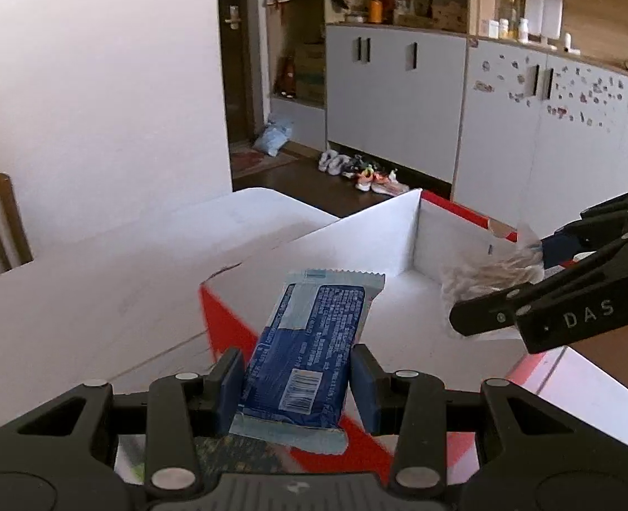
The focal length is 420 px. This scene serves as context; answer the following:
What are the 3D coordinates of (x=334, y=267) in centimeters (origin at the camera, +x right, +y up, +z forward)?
(2.0, -1.2, 41.3)

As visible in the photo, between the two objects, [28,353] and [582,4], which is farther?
[582,4]

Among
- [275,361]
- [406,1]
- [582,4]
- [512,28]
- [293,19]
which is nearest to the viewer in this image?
[275,361]

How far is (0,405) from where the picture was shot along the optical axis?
0.985ft

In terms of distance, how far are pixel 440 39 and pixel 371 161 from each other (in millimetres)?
925

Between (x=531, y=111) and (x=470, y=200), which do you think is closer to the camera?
(x=531, y=111)

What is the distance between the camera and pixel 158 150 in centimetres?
120.5

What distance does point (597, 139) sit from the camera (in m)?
1.406

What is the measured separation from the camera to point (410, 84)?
2057mm

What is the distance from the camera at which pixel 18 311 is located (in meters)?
0.417

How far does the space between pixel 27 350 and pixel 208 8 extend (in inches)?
44.81

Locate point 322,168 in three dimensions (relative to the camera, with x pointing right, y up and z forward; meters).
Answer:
(0.058, 0.577, 2.703)

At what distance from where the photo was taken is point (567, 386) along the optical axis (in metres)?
0.336

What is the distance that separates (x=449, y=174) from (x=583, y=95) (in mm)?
862

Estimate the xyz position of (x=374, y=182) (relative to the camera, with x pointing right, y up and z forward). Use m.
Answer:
(0.358, 0.430, 2.413)

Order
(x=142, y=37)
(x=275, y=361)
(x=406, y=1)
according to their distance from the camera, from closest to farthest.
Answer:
(x=275, y=361), (x=142, y=37), (x=406, y=1)

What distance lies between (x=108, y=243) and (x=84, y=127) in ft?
2.218

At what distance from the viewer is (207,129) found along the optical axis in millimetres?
1297

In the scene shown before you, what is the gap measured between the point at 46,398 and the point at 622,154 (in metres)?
1.932

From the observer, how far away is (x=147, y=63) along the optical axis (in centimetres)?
105.4

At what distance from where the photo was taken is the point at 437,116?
2005mm

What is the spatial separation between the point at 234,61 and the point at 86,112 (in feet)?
7.029

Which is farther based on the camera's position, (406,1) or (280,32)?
(280,32)
